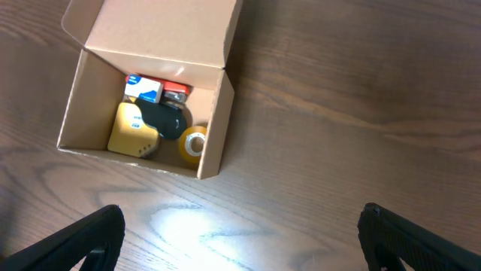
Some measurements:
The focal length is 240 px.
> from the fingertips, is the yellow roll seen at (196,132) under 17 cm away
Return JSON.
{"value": false}
